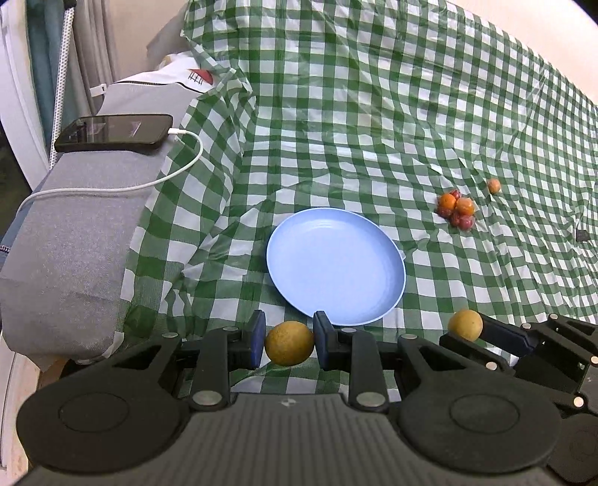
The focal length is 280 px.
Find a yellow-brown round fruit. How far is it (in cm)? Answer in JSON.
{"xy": [466, 323], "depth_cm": 15.6}
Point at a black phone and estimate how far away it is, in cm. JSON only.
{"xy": [102, 132], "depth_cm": 27.1}
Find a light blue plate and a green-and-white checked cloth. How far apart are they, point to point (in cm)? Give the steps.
Light blue plate: at (331, 260), depth ≈ 39.9 cm
Green-and-white checked cloth: at (368, 108), depth ≈ 59.6 cm
Gap across the image ≈ 38.1 cm
Depth gap = 59.6 − 39.9 = 19.7 cm
Total distance = √(gap across the image² + depth gap²) = √(38.1² + 19.7²) = 42.9 cm
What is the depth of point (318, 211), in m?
0.431
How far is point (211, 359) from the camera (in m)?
0.078
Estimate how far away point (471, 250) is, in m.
0.445
